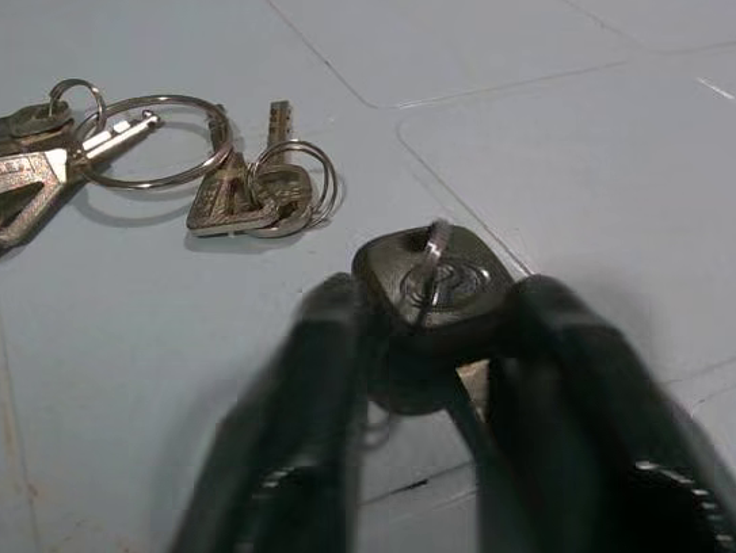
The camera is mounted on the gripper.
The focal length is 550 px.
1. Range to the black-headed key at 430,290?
11.0 centimeters
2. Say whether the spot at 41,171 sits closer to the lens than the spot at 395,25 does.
yes
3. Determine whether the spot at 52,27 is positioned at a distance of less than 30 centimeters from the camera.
yes
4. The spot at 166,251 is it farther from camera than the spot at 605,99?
no
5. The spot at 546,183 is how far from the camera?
14.2 centimeters
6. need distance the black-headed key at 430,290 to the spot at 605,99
10.3 centimeters
